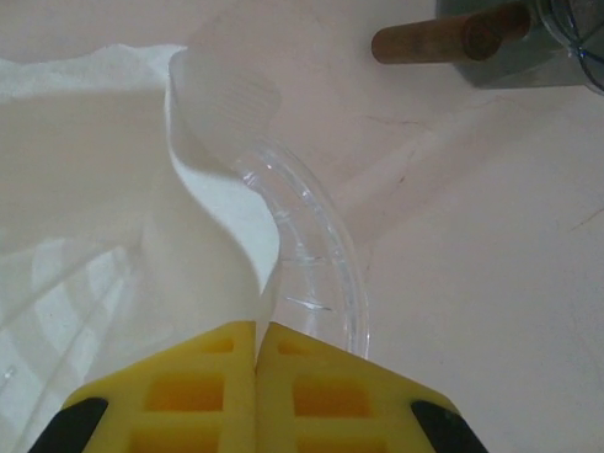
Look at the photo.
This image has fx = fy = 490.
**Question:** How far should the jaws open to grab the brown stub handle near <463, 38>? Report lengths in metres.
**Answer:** ~0.018 meters

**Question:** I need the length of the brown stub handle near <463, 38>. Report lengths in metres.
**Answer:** ~0.077 meters

